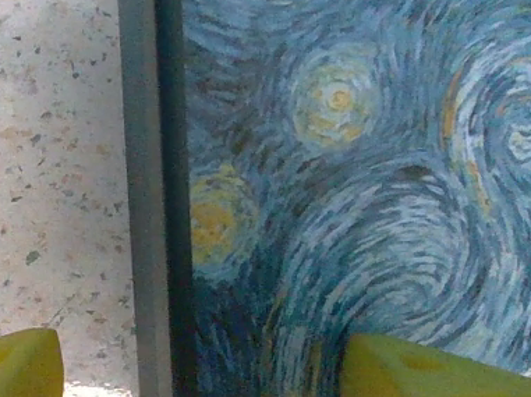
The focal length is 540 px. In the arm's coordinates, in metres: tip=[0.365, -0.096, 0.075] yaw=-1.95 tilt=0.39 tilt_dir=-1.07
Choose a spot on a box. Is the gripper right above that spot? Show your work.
Box: pixel (375, 177)
Spot straight below the gripper: (201, 361)
Error right in the picture: about 0.025 m
Error up in the picture: about 0.032 m
Picture right, in the arm's axes = (cos(yaw), sin(yaw)) = (cos(-1.95), sin(-1.95)) = (-0.370, -0.929)
Picture up, in the arm's axes = (-sin(yaw), cos(yaw)) = (0.929, -0.370)
Move = error right * picture right + error up * picture up = 0.025 * (-0.370, -0.929) + 0.032 * (0.929, -0.370) = (0.020, -0.035) m
Target = tip + move = (0.365, -0.096) + (0.020, -0.035) = (0.385, -0.131) m
Length of the move = sqrt(0.020^2 + (-0.035)^2) = 0.040 m
Lined up (within 0.02 m)? 0.040 >= 0.02, so no
